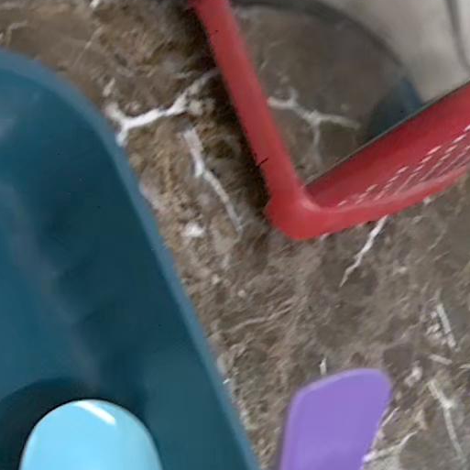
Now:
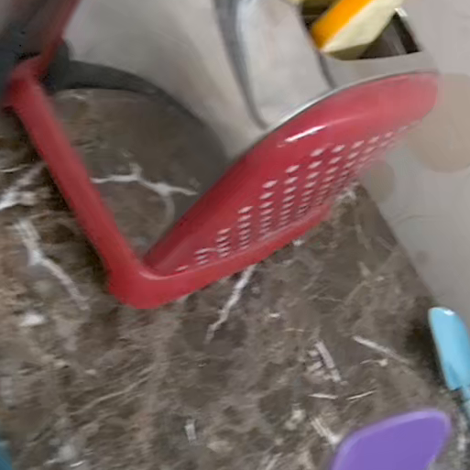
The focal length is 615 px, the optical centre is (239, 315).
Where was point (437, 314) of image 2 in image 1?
out of view
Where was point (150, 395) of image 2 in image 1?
[291, 327]
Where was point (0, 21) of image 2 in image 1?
out of view
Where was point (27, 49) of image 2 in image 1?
out of view
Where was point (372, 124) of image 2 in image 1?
out of view
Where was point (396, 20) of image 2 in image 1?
out of view
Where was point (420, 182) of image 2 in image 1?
out of view
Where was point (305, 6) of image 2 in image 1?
out of view
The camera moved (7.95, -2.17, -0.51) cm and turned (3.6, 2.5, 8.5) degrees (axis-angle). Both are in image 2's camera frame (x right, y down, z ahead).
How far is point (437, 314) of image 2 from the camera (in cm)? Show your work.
In image 1: out of view, so can't triangulate
Depth by eye: about 67.3 cm
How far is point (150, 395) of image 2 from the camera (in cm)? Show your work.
In image 1: (291, 327)
Lens distortion: small, but non-square pixels can throw off triangulation
Depth by eye: about 41.9 cm
